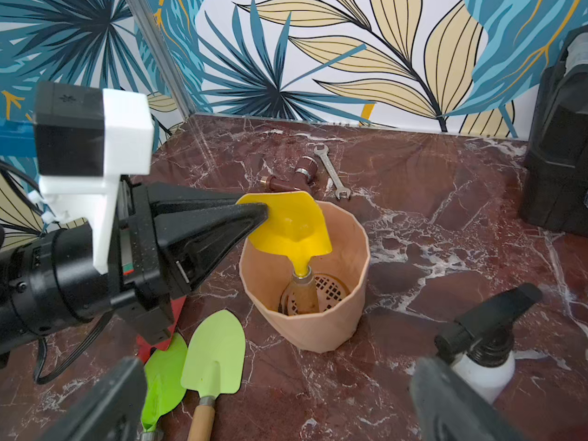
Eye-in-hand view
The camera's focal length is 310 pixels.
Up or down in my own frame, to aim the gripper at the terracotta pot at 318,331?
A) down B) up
A) down
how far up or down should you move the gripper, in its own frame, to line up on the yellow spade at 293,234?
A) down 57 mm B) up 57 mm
A) down 57 mm
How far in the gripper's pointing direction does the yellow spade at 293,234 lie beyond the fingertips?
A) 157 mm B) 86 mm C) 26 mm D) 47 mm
A) 157 mm
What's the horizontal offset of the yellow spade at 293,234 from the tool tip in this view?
Right 11 mm.
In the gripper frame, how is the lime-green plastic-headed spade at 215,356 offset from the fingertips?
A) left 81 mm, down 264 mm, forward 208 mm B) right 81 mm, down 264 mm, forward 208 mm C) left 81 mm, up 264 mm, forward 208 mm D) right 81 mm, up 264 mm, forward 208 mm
A) left 81 mm, down 264 mm, forward 208 mm
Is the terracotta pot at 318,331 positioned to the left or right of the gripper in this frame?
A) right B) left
A) right
